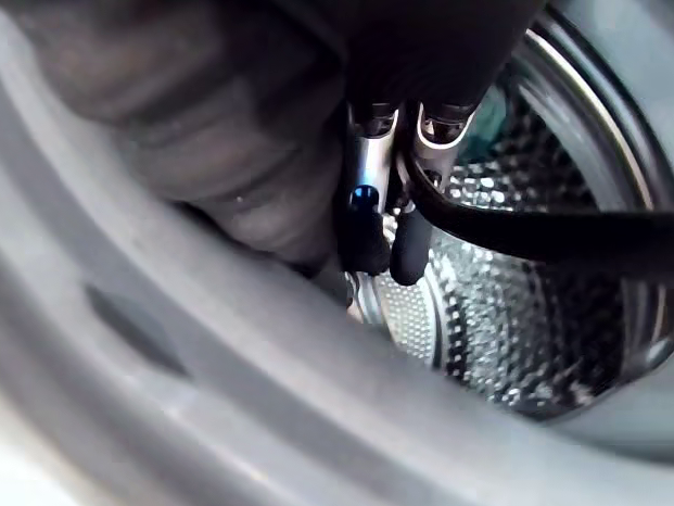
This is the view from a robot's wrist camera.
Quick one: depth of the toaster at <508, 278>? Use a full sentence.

This image doesn't seem to have a toaster in it.

Give the pixel coordinates of the shiny drum.

<512, 319>

Find the depth of pixel <129, 114>. Tell me briefly.

About 4 inches from the camera.

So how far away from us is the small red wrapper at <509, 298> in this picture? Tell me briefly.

I can't spot any small red wrapper.

Find the distance between pixel <277, 376> and pixel <614, 483>. Tell me briefly.

Around 4 inches.

